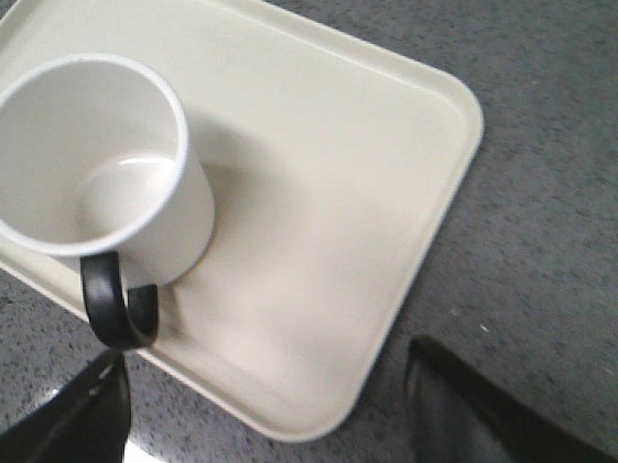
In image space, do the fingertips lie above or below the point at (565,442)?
above
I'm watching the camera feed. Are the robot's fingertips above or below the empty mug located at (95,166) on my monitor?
below
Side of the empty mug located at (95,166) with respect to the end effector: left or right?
left
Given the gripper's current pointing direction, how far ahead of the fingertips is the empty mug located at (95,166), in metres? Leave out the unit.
0.219
